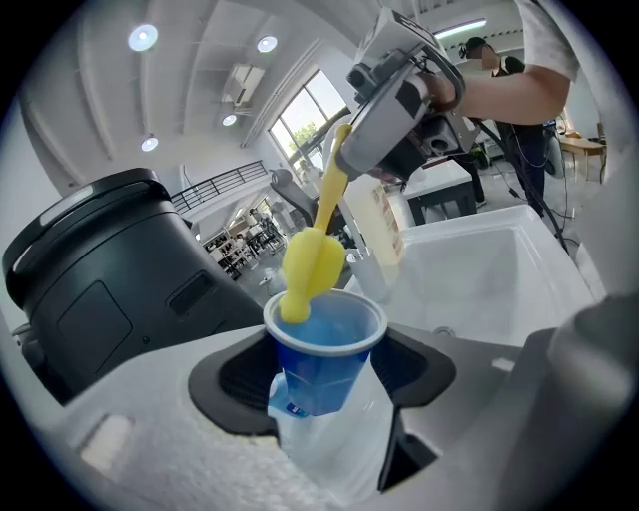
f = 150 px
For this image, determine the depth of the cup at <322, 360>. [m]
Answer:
Approx. 0.068 m
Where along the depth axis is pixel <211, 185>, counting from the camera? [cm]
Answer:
Approx. 450.9 cm
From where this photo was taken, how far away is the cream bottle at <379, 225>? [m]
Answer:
Approx. 0.331 m
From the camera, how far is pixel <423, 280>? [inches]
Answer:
Approx. 12.7 in
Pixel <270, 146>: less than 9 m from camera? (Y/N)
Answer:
Y
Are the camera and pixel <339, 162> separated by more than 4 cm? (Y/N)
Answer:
Y
